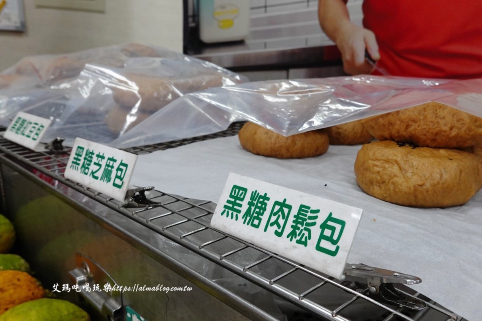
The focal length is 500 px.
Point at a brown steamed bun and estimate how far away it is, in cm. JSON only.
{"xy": [282, 142], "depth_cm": 58.0}
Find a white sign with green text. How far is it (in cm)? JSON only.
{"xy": [287, 223], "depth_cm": 34.0}
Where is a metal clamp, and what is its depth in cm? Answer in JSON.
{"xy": [386, 284], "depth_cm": 32.1}
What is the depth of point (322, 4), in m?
0.771
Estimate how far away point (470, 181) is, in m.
0.449
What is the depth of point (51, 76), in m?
0.782
